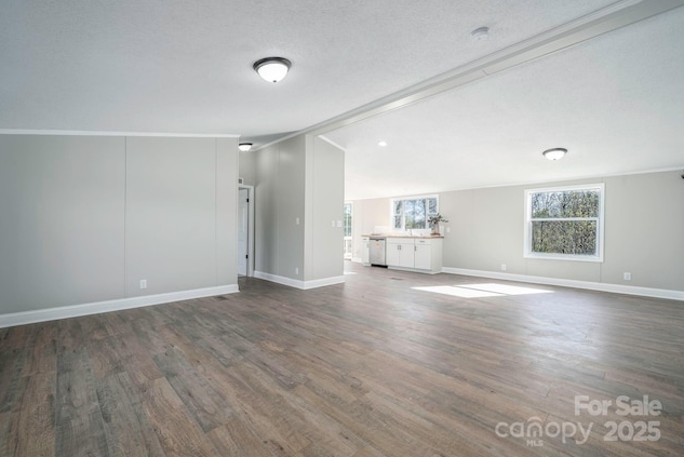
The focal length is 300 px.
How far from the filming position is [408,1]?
2030mm

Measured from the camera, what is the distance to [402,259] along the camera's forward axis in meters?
8.06

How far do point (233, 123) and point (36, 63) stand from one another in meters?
2.20

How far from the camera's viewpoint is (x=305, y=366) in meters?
2.40

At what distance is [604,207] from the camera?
18.6 feet

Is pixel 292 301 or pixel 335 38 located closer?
pixel 335 38

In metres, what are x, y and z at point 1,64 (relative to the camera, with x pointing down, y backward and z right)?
(-1.19, -2.18, -2.48)

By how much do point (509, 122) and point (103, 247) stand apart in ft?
18.9

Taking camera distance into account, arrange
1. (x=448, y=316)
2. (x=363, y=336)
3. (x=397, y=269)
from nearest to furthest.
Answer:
1. (x=363, y=336)
2. (x=448, y=316)
3. (x=397, y=269)

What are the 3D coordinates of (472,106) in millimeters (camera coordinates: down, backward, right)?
(-1606, -3969, 1718)

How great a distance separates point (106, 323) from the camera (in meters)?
3.42

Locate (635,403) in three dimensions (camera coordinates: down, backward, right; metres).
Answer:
(1.12, -1.94, 1.89)

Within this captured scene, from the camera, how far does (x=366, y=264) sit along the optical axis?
29.6ft

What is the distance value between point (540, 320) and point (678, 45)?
2925 millimetres

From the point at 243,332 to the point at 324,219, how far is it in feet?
9.50

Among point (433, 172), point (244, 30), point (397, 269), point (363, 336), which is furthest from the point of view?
point (397, 269)

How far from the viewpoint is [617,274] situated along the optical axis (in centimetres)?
551

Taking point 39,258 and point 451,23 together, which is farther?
point 39,258

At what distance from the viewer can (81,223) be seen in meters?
3.77

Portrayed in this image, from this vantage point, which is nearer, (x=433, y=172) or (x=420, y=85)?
(x=420, y=85)

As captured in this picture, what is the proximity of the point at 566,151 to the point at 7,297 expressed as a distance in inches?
307

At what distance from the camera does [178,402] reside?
1.90m

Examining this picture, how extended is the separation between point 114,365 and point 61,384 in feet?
1.05
